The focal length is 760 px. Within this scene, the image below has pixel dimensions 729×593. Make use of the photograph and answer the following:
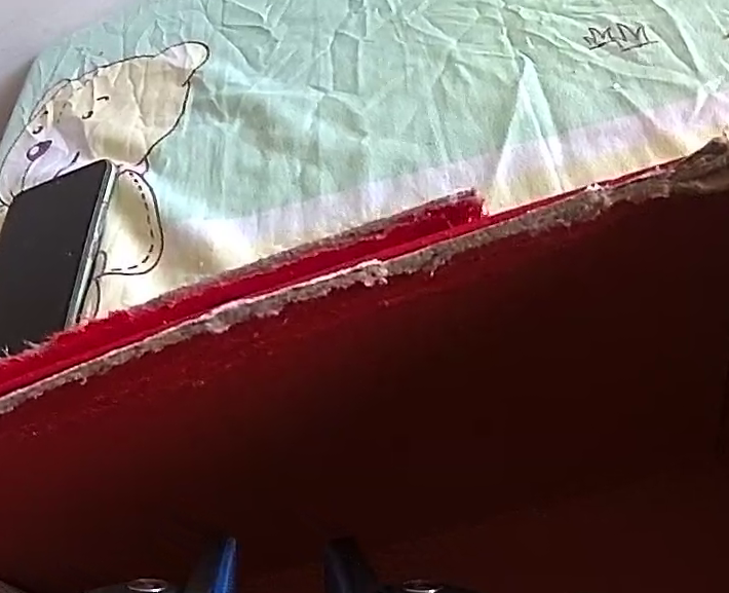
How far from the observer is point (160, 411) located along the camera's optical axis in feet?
0.492

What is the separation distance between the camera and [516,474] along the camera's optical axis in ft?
0.645

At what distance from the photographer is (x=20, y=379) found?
0.472ft

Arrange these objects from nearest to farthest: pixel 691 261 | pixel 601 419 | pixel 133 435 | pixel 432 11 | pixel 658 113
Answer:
pixel 691 261 < pixel 133 435 < pixel 601 419 < pixel 658 113 < pixel 432 11

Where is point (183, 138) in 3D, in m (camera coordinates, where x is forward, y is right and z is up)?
(0.391, -0.094, 0.084)

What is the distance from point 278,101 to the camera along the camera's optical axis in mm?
380

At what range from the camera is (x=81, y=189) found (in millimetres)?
383

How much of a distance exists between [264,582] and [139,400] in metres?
0.114

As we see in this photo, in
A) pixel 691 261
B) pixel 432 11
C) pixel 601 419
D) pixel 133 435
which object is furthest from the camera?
pixel 432 11

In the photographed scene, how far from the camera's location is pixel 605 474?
0.204m

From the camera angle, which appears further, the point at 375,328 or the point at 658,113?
the point at 658,113

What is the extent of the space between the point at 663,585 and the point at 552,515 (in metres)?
0.040

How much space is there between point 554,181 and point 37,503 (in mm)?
218

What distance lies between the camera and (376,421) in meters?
0.165

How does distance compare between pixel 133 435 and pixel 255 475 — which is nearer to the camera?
pixel 133 435

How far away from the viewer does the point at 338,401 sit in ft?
0.510

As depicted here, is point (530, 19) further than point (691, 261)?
Yes

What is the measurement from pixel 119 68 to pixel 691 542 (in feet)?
1.395

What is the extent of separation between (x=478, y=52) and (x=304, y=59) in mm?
98

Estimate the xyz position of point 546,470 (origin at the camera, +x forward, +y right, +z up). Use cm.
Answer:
(19.7, 4.9, -4.5)

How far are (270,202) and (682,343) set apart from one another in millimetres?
221

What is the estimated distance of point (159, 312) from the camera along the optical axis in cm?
13.5

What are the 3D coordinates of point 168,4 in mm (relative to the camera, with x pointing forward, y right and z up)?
(491, -130, 203)
